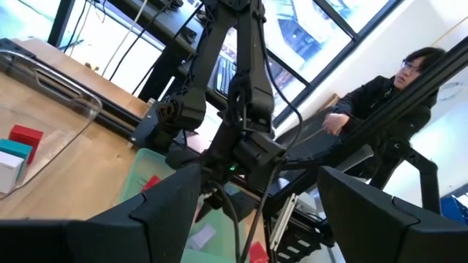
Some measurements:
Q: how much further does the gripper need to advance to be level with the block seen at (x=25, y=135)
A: About 220 mm
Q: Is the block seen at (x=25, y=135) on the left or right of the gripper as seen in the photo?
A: Left
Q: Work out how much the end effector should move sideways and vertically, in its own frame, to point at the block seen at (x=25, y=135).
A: 317 mm to the left, 63 mm down
